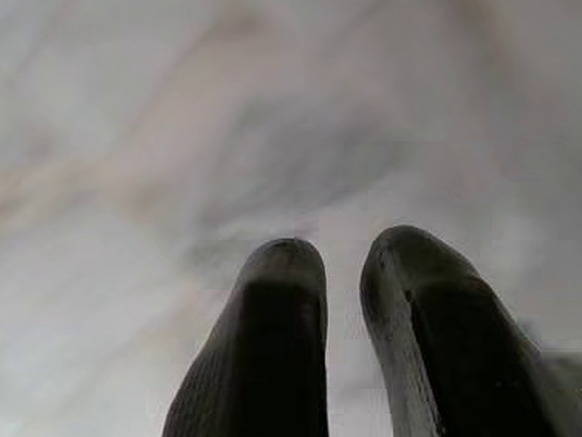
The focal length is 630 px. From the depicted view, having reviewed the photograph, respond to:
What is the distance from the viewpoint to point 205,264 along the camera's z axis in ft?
2.176

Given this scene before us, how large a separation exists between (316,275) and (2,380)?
2.342 feet

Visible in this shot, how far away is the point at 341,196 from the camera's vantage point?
64.8 cm

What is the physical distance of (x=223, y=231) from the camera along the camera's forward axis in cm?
66.4

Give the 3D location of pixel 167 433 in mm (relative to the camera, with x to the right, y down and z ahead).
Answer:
(-13, 23, 69)

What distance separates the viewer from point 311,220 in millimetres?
649

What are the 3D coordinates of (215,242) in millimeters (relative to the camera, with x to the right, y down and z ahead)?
(-78, 25, 664)

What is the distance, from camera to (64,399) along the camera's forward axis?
68.4 cm

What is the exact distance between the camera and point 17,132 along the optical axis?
28.98 inches

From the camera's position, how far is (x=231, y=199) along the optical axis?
66.7 cm

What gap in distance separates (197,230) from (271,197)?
8.7cm

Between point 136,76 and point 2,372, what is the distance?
36.3 centimetres

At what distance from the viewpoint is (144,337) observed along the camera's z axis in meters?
0.670

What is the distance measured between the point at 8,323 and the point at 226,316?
71.3cm

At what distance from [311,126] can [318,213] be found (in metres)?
0.094

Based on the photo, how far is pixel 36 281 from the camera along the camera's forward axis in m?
0.709

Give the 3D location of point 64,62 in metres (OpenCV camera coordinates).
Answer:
(-0.264, -0.182, 0.736)
